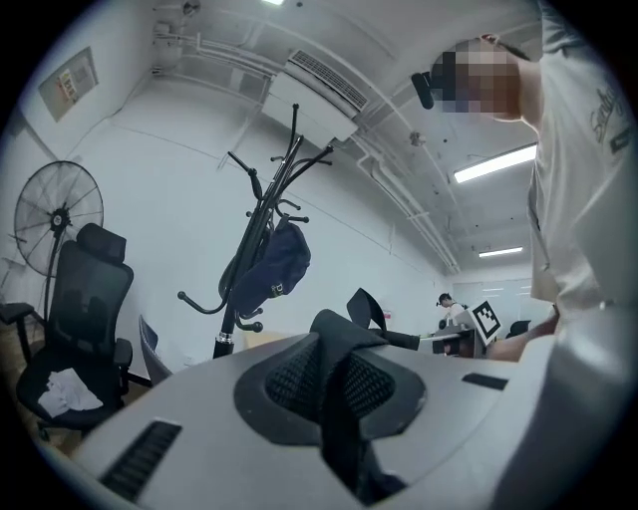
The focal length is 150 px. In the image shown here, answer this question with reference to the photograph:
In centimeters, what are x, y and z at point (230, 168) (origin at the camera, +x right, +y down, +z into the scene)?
(-85.1, -82.8, 119.1)

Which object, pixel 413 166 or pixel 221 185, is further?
pixel 413 166

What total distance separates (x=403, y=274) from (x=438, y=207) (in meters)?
1.829

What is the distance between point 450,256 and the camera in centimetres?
292.1

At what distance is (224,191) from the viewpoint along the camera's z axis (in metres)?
1.149

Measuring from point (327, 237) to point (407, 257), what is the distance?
5.928ft

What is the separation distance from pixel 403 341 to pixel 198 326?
1.332 metres

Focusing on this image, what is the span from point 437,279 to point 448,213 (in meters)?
1.754

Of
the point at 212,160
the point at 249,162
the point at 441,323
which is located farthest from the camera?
the point at 249,162

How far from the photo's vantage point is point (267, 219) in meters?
0.406

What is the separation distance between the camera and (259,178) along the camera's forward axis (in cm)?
134.0

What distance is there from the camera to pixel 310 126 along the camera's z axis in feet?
4.336

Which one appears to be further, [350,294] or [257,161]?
[350,294]

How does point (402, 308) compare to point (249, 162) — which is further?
point (402, 308)

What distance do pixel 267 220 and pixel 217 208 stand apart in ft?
3.440

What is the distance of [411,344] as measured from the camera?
0.184 m

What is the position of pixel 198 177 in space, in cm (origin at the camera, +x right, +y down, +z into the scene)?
(-107.0, -68.8, 102.5)

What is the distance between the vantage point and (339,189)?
1.875m

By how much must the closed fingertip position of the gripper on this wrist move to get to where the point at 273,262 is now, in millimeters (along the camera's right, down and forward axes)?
(-124, -36, 255)

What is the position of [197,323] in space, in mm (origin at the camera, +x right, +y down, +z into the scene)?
(-932, 516, 902)

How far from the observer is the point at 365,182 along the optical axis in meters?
2.194

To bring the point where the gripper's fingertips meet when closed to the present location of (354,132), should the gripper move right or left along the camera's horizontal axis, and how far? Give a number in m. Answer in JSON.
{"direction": "right", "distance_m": 0.366}

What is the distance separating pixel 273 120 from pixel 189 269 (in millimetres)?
1955

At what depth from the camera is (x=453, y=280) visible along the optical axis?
146.84 inches

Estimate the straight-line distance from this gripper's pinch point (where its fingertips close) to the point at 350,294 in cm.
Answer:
170.3

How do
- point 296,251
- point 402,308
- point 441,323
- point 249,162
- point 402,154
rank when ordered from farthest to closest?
point 402,308 > point 402,154 > point 249,162 > point 296,251 > point 441,323

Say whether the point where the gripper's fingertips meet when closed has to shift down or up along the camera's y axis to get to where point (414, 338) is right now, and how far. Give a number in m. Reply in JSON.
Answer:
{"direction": "down", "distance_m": 0.072}
